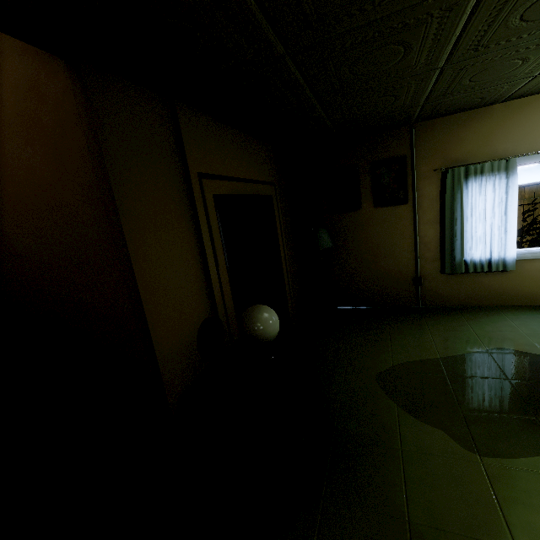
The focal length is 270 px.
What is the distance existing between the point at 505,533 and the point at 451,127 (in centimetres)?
429

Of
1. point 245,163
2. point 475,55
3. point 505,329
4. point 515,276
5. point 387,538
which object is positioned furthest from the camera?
point 515,276

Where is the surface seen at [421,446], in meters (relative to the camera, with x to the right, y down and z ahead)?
(1.14, 1.33, 2.04)

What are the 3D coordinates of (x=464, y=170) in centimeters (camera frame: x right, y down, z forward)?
(273, -139, 378)

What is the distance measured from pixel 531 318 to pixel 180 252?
14.8 feet

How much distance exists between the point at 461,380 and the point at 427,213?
2.47m

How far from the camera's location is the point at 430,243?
4188 millimetres

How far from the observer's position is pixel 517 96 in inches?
131

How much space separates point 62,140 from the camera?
1.54 metres

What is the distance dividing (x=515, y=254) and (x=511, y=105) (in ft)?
6.45

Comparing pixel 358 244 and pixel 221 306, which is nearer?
pixel 221 306

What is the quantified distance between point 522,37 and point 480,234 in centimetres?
262

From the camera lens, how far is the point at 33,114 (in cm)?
156

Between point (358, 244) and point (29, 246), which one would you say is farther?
point (358, 244)

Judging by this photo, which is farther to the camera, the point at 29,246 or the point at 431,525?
the point at 29,246

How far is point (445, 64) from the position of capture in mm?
2133

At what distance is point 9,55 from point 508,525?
383 cm

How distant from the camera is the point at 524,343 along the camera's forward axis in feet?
10.1

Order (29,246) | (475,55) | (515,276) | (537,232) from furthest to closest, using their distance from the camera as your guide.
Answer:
(537,232), (515,276), (475,55), (29,246)

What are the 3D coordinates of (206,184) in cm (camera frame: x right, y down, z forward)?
(-53, -72, 226)

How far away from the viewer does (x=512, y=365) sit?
275 cm

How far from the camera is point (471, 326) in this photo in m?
3.60

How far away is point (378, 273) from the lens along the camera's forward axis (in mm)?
4574
